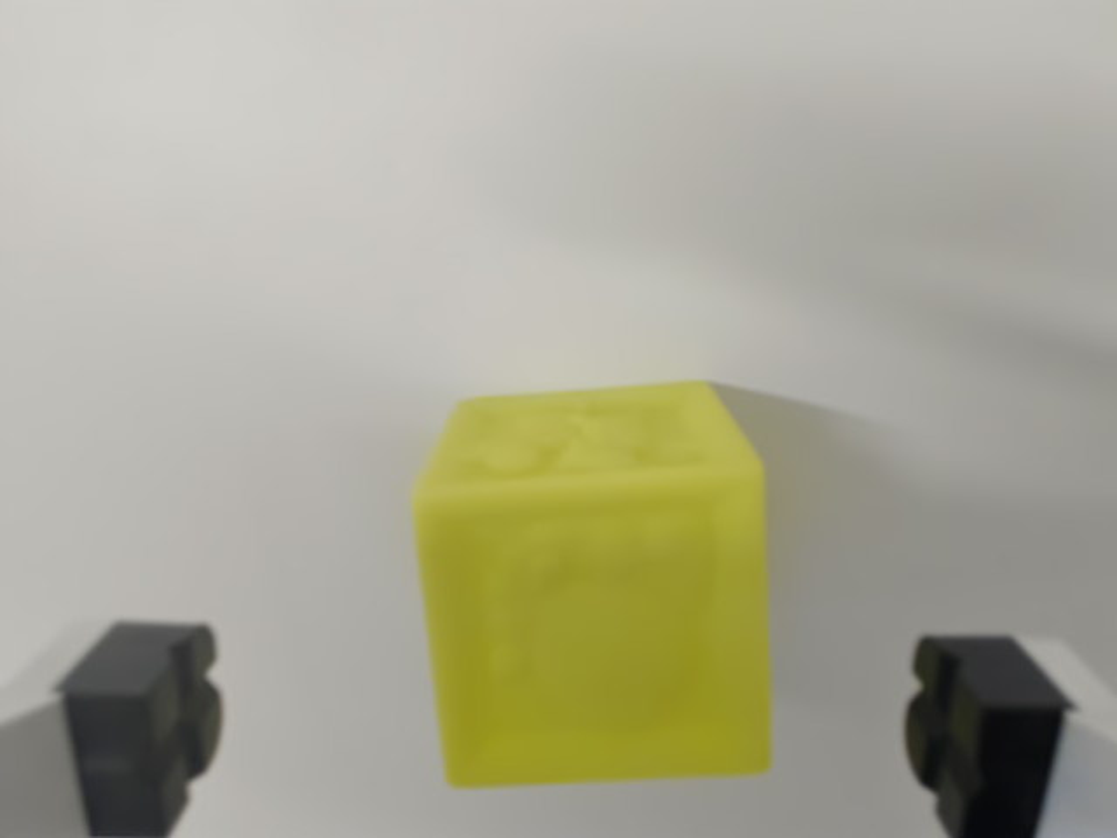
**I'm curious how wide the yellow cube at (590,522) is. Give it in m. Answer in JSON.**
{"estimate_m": 0.053}

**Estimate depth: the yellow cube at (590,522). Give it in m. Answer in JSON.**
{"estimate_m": 0.136}

